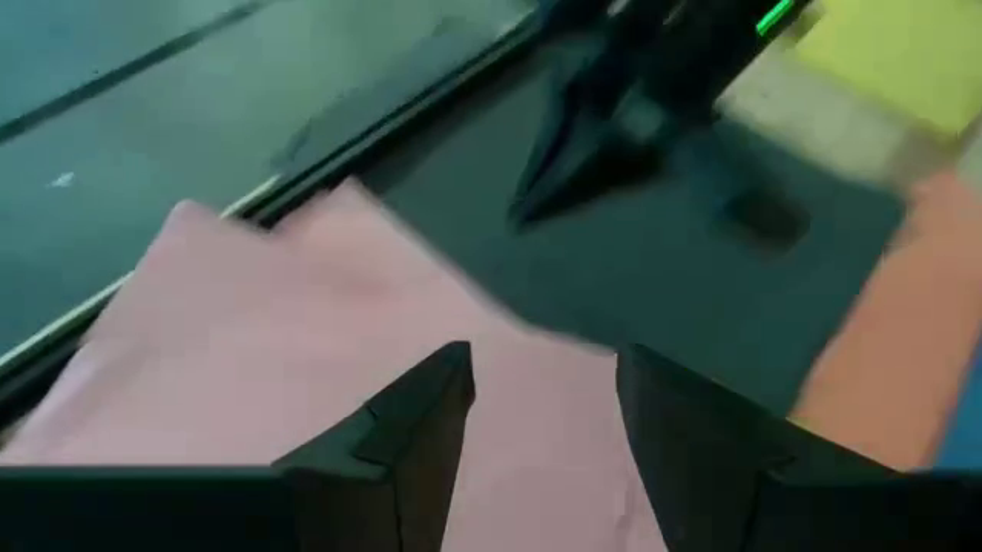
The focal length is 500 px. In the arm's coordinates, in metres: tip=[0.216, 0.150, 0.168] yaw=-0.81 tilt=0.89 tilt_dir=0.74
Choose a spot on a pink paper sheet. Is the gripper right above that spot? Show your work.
Pink paper sheet: at (261, 327)
Spot straight below the gripper: (506, 491)
Gap right in the image ≈ -0.150 m
Gap up in the image ≈ 0.093 m
Image right, in the arm's axes = (cos(yaw), sin(yaw)) = (cos(-0.81), sin(-0.81)) = (0.689, -0.724)
Image up, in the arm's axes = (-sin(yaw), cos(yaw)) = (0.724, 0.689)
Move = gap right × image right + gap up × image up = -0.150 × (0.689, -0.724) + 0.093 × (0.724, 0.689) = (-0.036, 0.173) m
New position = tip + move = (0.216, 0.150) + (-0.036, 0.173) = (0.180, 0.323) m
Distance to move = √((-0.036)² + 0.173²) = 0.177 m
Lined up (within 0.02 m)? 0.177 ≥ 0.02, so no
